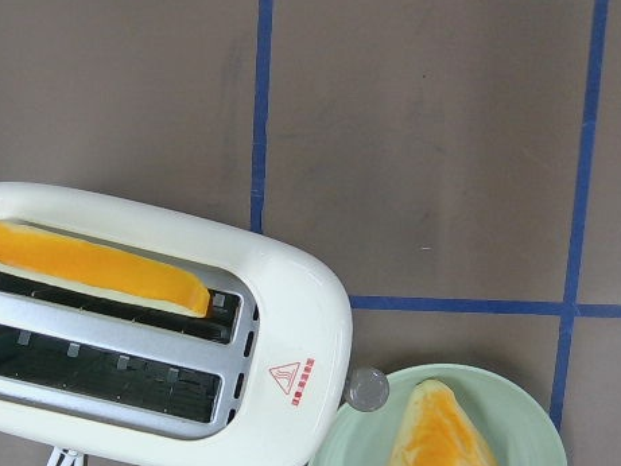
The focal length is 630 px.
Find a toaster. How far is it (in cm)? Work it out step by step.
Position in the image: (224, 395)
Opposite edges: (102, 455), (157, 207)
Span in the image = √((157 − 102)² + (455 − 207)²) = 254 px
Real span ≈ 12.9 cm
Depth = focal length × real span / span in the image = 630 × 12.9 / 254 = 32.0 cm
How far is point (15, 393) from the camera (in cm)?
31.7
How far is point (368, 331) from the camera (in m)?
0.48
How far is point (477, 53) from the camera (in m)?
0.45
